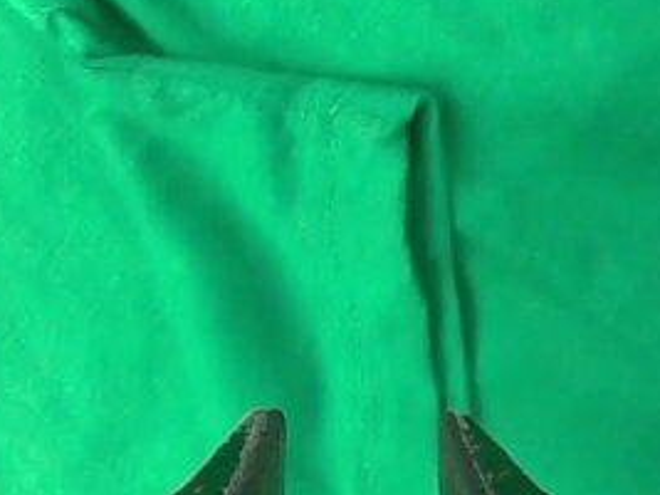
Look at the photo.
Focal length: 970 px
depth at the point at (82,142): 21.1 centimeters
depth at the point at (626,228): 17.6 centimeters
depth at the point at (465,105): 18.1 centimeters
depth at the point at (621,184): 17.5 centimeters
